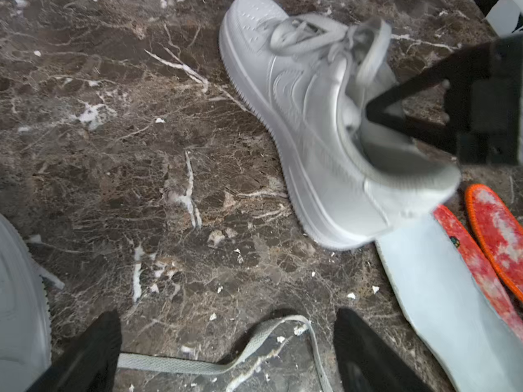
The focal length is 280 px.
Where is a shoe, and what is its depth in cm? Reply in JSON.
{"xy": [308, 69], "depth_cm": 22.6}
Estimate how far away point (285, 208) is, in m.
0.277
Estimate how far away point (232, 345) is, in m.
0.221
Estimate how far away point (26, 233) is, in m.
0.216
